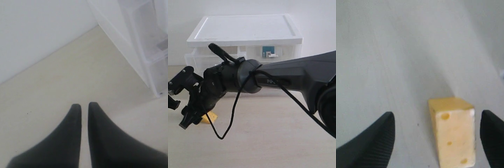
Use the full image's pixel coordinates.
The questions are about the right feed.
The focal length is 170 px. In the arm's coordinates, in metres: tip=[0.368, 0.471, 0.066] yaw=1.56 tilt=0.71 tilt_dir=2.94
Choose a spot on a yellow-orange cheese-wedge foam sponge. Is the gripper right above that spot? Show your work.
Yellow-orange cheese-wedge foam sponge: at (455, 139)
Going straight down, the gripper lands at: (428, 126)
Offset right in the image: about 0.019 m
Offset up in the image: about -0.012 m
Image right, in the arm's axes = (cos(yaw), sin(yaw)) = (cos(1.56), sin(1.56)) = (0.011, 1.000)
Image up, in the arm's axes = (-sin(yaw), cos(yaw)) = (-1.000, 0.011)
Move = offset right * image right + offset up * image up = 0.019 * (0.011, 1.000) + (-0.012) * (-1.000, 0.011) = (0.012, 0.019) m
Target = tip + move = (0.368, 0.471) + (0.012, 0.019) = (0.380, 0.490) m
Length of the move = sqrt(0.012^2 + 0.019^2) = 0.022 m
Lined up (within 0.02 m)? 0.022 >= 0.02, so no
